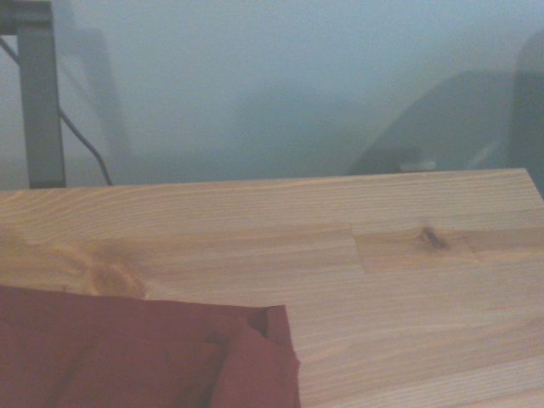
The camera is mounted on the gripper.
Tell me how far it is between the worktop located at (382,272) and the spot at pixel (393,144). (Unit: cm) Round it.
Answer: 48 cm.
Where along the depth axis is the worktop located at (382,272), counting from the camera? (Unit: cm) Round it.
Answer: 37 cm.
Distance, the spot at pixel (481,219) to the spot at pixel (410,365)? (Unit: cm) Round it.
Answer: 15 cm.
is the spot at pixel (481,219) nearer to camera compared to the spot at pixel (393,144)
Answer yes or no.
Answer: Yes.
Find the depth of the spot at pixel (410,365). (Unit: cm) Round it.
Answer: 33 cm.
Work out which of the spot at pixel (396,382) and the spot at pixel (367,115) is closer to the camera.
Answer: The spot at pixel (396,382).
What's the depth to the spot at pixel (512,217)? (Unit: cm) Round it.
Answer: 43 cm.
